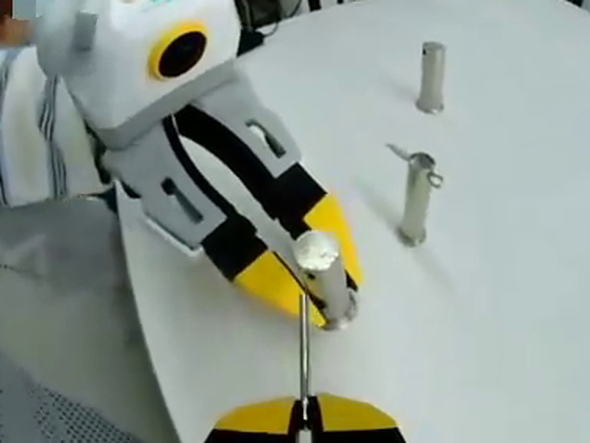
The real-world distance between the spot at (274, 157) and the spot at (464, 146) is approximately 17 cm.
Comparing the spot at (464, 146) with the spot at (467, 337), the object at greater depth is the spot at (464, 146).
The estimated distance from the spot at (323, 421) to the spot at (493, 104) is 32 cm.
